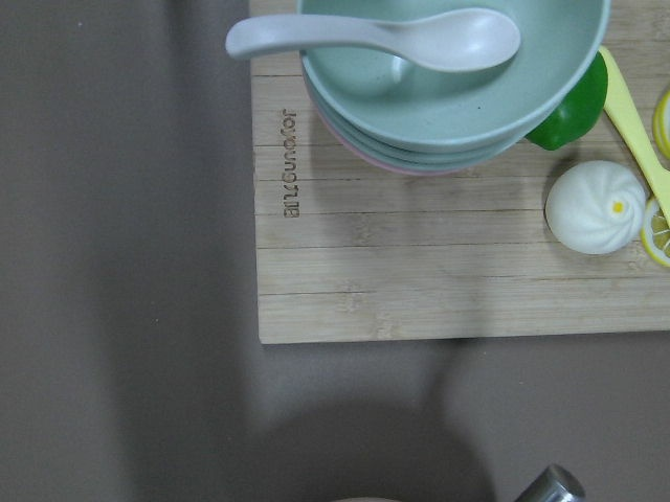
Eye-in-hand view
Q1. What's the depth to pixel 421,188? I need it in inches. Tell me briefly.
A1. I'd say 12.5 in.

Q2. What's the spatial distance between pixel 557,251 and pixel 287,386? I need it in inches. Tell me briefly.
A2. About 8.0 in, straight-line.

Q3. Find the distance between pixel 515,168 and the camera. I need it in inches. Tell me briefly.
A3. About 12.6 in.

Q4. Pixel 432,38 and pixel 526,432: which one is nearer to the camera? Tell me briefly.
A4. Pixel 432,38.

